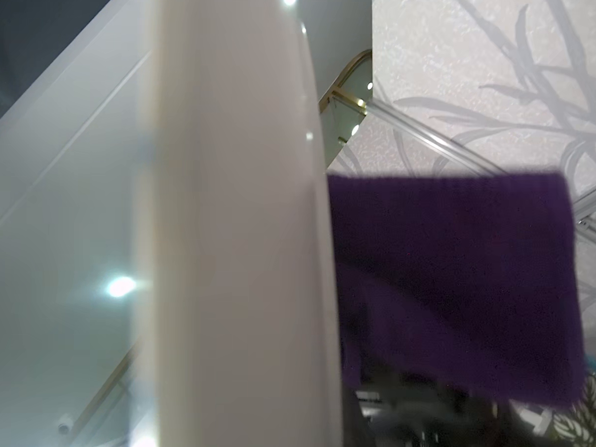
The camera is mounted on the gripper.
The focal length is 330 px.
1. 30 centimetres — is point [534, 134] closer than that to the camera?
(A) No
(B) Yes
A
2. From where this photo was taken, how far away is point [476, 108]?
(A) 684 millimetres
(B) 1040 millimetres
A
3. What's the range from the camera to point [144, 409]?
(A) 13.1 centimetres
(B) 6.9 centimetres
B
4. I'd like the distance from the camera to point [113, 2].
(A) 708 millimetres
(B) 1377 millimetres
B
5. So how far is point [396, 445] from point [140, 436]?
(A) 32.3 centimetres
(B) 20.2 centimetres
B
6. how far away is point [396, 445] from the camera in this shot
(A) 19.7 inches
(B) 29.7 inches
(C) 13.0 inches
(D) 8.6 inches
D
